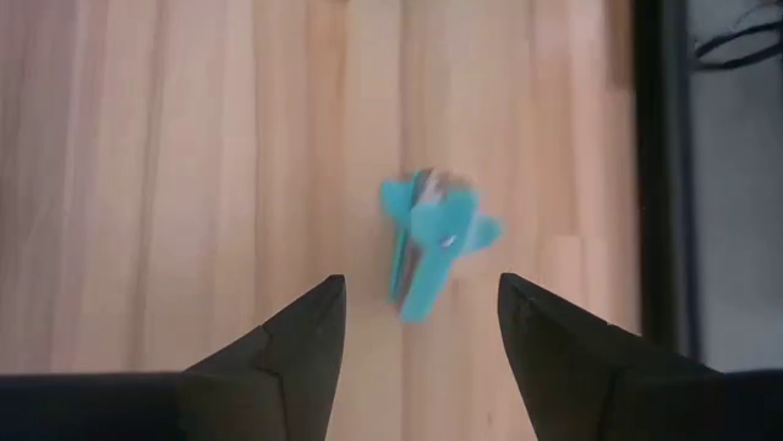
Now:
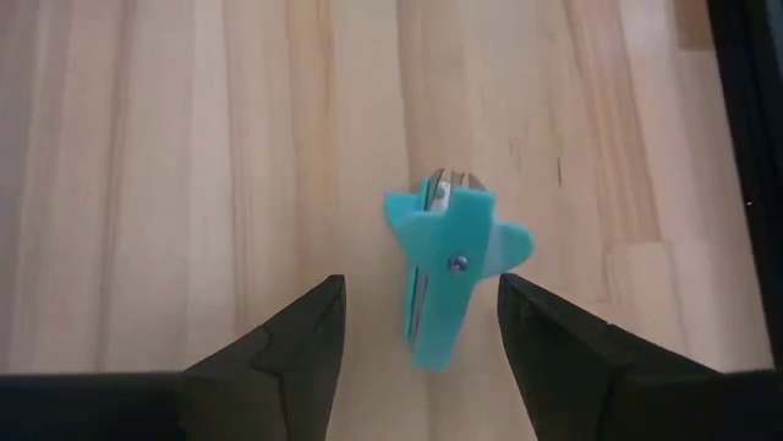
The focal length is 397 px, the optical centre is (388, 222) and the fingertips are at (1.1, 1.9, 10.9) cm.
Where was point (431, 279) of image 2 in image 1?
[423, 255]
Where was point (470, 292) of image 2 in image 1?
[449, 266]
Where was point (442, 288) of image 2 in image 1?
[430, 261]
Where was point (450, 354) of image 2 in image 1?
[429, 310]
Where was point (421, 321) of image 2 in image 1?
[410, 285]
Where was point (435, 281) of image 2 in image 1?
[427, 255]
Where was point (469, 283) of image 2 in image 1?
[450, 259]
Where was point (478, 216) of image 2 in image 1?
[465, 208]
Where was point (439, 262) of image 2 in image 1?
[431, 242]
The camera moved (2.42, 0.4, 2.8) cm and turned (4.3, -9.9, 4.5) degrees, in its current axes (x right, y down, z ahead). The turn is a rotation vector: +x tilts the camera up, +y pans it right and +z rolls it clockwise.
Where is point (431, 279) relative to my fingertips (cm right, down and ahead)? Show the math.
Same point in image 1: (423, 255)
Lens distortion: small
Without the rotation = (423, 255) rotated by (-4.3, 9.9, -4.5) degrees = (498, 281)
Disparity in x = 498 - 431 = 67 px
Pixels from centre = 498 - 388 = 110 px
Depth = (focal length * move right - pixels from centre * move ahead) / disparity = (397 * 2.42 - 110 * 2.8) / 67 = (960.74 - 308) / 67 = 652.74 / 67 = 9.7 cm
Right of the camera = (x - centre x) * depth / focal length = (431 - 388) * 9.7 / 397 = 1.1 cm
Down from the camera = (y - centre y) * depth / focal length = (279 - 222) * 9.7 / 397 = 1.4 cm
Offset = (right, down, depth) - fingertips = (1.1, 1.4, 9.7) - (1.1, 1.9, 10.9) = (0.0, -0.5, -1.2) cm
If I closed now, would that point be between the fingertips? yes
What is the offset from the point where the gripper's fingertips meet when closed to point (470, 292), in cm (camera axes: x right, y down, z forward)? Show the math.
Same point in image 1: (449, 266)
Lens distortion: small
Without the rotation = (449, 266) rotated by (-4.3, 9.9, -4.5) degrees = (528, 291)
Disparity in x = 528 - 470 = 58 px
Pixels from centre = 528 - 388 = 140 px
Depth = (focal length * move right - pixels from centre * move ahead) / disparity = (397 * 2.42 - 140 * 2.8) / 58 = (960.74 - 392) / 58 = 568.74 / 58 = 9.8 cm
Right of the camera = (x - centre x) * depth / focal length = (470 - 388) * 9.8 / 397 = 2.0 cm
Down from the camera = (y - centre y) * depth / focal length = (292 - 222) * 9.8 / 397 = 1.7 cm
Offset = (right, down, depth) - fingertips = (2.0, 1.7, 9.8) - (1.1, 1.9, 10.9) = (0.9, -0.2, -1.1) cm
If I closed now, would that point be between the fingertips? yes
